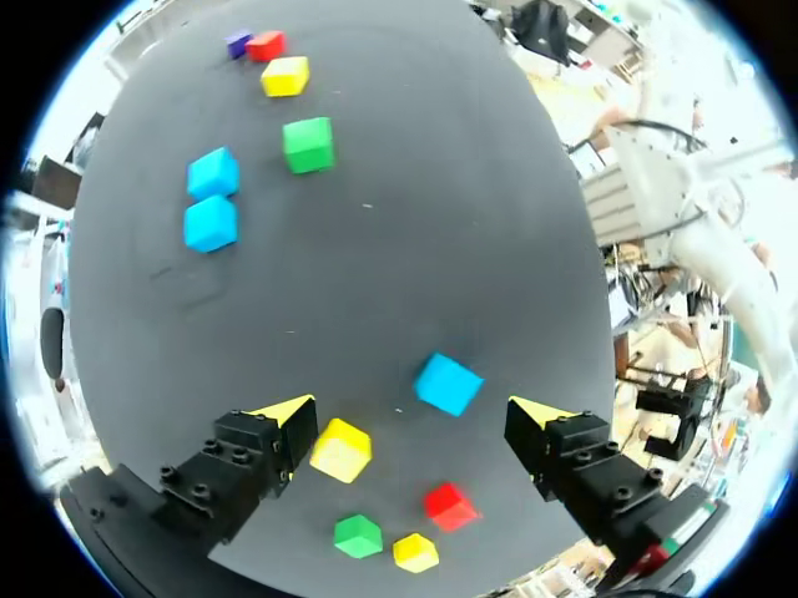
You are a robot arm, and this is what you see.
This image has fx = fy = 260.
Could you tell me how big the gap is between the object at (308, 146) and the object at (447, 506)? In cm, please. 26.6
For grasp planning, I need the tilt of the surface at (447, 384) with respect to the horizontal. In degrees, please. 4
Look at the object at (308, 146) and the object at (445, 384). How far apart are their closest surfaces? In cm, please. 15.2
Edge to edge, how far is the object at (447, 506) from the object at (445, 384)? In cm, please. 8.0
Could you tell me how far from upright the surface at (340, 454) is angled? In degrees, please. 88
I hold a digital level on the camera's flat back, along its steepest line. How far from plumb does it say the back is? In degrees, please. 83
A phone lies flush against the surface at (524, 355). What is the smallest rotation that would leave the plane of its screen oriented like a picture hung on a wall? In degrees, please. 90
